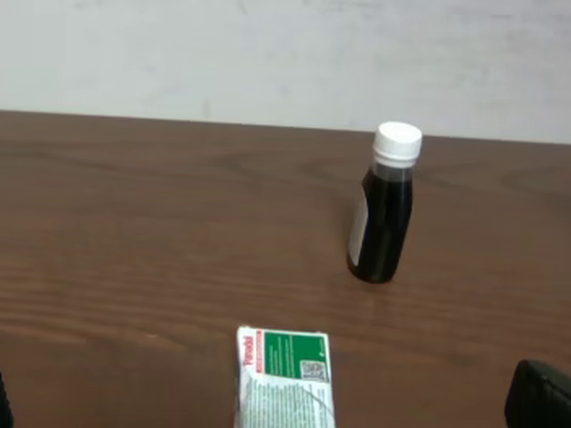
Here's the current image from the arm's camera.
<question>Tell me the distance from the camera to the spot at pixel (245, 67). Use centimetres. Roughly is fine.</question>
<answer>About 58 centimeters.</answer>
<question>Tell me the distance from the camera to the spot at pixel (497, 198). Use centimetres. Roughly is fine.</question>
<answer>About 52 centimeters.</answer>
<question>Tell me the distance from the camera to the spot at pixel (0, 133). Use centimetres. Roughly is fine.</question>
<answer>About 55 centimeters.</answer>
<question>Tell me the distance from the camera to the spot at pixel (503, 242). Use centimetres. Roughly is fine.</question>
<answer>About 46 centimeters.</answer>
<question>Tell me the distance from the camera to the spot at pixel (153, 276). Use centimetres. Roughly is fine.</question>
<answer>About 38 centimeters.</answer>
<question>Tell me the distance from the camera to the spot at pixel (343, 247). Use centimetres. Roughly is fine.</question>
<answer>About 43 centimeters.</answer>
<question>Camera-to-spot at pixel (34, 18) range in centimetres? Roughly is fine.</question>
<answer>About 55 centimeters.</answer>
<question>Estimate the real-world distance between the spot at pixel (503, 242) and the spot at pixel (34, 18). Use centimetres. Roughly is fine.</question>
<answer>About 53 centimeters.</answer>
